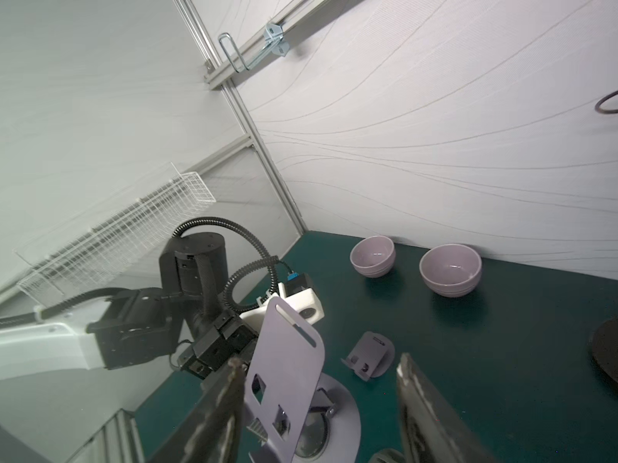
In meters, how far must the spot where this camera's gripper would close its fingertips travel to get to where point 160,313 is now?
0.273

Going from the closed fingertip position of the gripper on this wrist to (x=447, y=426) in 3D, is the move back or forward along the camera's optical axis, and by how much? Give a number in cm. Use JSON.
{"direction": "back", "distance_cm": 3.7}

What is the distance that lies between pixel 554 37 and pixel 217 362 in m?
0.549

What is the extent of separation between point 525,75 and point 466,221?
0.276 m

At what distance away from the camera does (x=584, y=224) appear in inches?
16.65

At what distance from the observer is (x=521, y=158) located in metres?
0.425

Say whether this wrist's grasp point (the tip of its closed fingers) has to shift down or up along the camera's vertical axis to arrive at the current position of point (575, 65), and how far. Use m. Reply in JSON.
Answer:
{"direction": "up", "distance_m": 0.253}

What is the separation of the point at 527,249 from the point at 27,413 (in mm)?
1124

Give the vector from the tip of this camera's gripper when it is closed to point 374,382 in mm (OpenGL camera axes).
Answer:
(118, -211, -386)

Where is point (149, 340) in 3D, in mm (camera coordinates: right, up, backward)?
(-181, -115, -303)

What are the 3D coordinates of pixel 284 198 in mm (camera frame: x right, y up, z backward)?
(-86, 114, -959)

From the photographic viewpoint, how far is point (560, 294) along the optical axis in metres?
0.459

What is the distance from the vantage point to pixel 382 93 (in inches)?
20.17

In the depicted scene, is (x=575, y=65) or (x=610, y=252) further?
(x=610, y=252)

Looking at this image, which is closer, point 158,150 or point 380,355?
point 380,355

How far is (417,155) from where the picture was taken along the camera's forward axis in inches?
21.29

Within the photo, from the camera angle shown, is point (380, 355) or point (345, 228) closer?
point (380, 355)

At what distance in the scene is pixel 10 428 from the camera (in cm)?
59.4

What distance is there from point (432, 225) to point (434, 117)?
24.7cm

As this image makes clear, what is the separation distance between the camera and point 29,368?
29.0cm

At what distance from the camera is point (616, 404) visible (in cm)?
32.9

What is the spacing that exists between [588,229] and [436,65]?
36.5cm

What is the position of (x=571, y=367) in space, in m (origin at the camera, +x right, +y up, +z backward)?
(0.387, -0.187, -0.376)

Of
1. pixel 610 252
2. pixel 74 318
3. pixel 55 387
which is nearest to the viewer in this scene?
pixel 74 318

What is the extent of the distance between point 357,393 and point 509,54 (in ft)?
1.859

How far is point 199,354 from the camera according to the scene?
0.255m

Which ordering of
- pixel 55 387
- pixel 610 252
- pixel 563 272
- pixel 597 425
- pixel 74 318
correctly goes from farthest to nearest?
1. pixel 55 387
2. pixel 563 272
3. pixel 610 252
4. pixel 597 425
5. pixel 74 318
